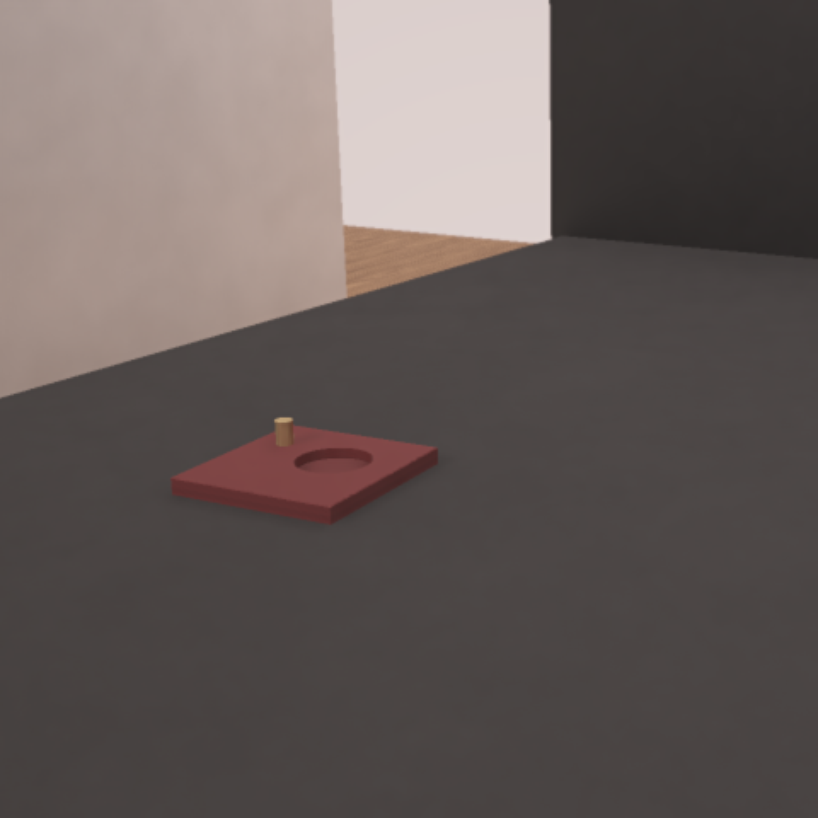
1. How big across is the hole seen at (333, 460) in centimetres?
3.6
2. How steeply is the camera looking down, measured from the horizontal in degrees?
16
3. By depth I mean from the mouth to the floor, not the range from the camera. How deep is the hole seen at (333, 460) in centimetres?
0.5
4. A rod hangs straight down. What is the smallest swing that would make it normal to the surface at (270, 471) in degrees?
0
